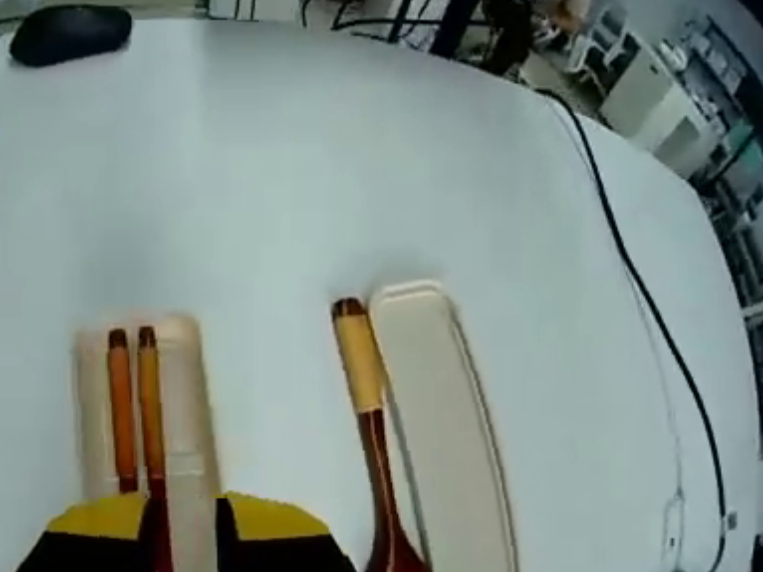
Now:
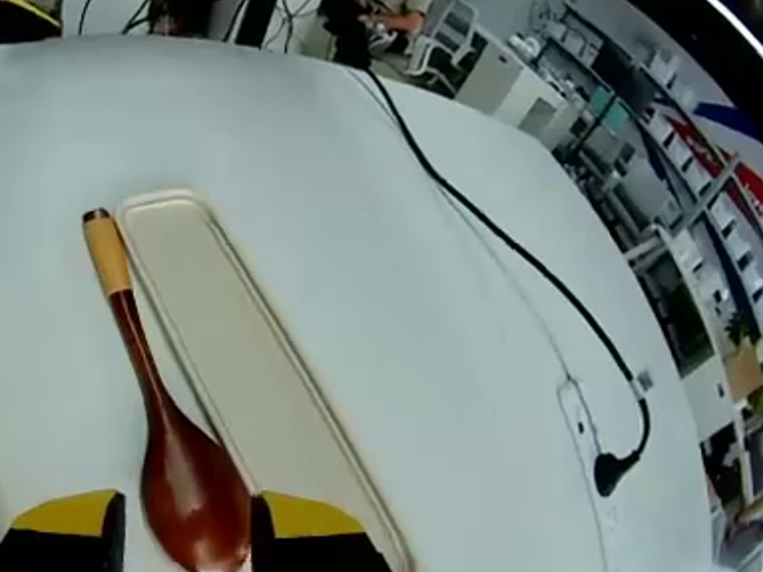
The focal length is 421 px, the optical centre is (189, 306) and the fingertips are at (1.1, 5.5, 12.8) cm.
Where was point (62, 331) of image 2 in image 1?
[310, 447]
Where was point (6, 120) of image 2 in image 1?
[224, 152]
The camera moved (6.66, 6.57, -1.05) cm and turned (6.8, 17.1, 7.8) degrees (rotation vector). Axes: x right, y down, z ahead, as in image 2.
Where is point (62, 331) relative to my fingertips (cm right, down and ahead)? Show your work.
Same point in image 1: (310, 447)
Lens distortion: small
With the camera's turn undone = (310, 447) rotated by (-6.8, -17.1, -7.8) degrees = (205, 488)
Disparity in y = 488 - 331 = 157 px
Pixels from centre = 488 - 306 = 182 px
Depth = (focal length * move down - pixels from centre * move ahead) / disparity = (421 * 6.57 - 182 * (-1.05)) / 157 = (2765.97 - (-191.1)) / 157 = 2957.07 / 157 = 18.8 cm
Right of the camera ≈ -5.9 cm
Down from the camera ≈ 1.2 cm
Offset = (right, down, depth) - fingertips = (-5.9, 1.2, 18.8) - (1.1, 5.5, 12.8) = (-7.0, -4.3, 6.0) cm
Between the fingers? no
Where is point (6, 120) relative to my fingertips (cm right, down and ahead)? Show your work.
Same point in image 1: (224, 152)
Lens distortion: too large to triangulate
Estimated depth ≈ 25.9 cm
Right of the camera ≈ -13.0 cm
Down from the camera ≈ -13.3 cm
Offset = (right, down, depth) - fingertips = (-13.0, -13.3, 25.9) - (1.1, 5.5, 12.8) = (-14.1, -18.8, 13.1) cm
Between the fingers? no
